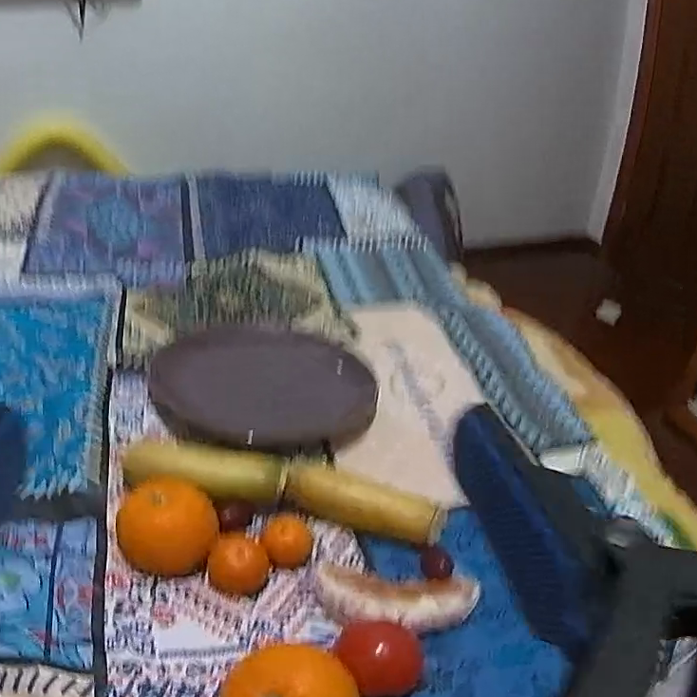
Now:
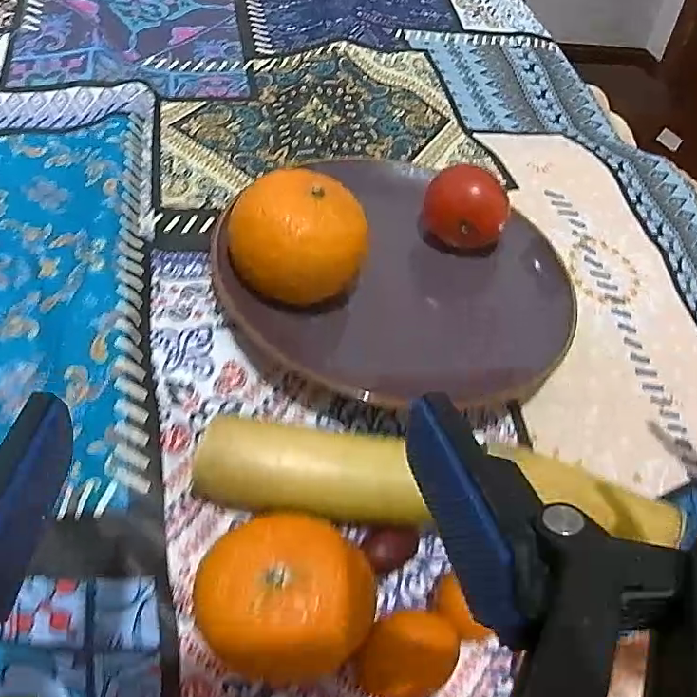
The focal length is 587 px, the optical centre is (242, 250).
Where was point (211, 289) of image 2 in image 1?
[146, 390]
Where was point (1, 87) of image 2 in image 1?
[22, 275]
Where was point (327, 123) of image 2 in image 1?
[235, 302]
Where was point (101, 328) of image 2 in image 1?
[80, 406]
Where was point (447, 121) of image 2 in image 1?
[321, 297]
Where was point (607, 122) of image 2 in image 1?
[461, 290]
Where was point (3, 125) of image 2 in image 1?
[23, 298]
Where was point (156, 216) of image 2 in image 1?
[117, 354]
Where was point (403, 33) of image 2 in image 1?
[300, 243]
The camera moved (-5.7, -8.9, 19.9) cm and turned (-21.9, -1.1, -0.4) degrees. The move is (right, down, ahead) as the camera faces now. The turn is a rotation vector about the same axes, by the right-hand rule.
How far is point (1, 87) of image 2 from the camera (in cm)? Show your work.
In image 1: (22, 275)
Lens distortion: too large to triangulate
Depth ≈ 39.9 cm
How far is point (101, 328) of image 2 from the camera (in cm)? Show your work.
In image 1: (80, 406)
Lens distortion: too large to triangulate
Depth ≈ 25.9 cm
